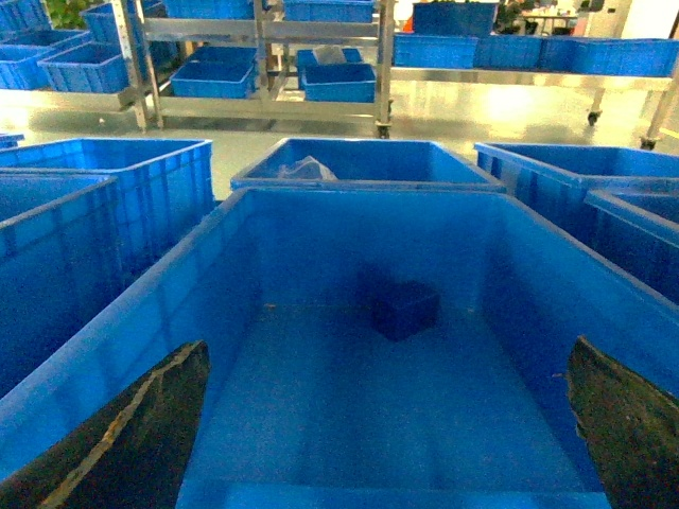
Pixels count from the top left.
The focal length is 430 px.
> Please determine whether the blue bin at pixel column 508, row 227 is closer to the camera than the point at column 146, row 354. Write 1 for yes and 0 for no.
0
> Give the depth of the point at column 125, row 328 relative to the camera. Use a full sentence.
In this image, the depth of the point at column 125, row 328 is roughly 22.4 cm.
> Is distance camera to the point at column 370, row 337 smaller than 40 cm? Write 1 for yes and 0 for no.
0
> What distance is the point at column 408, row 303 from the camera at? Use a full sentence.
The range from the camera to the point at column 408, row 303 is 47.8 cm.
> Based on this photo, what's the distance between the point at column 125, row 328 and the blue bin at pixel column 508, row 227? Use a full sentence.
In the real scene, the point at column 125, row 328 and the blue bin at pixel column 508, row 227 are separated by 38.4 cm, point to point.
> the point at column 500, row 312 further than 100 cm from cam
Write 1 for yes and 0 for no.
0
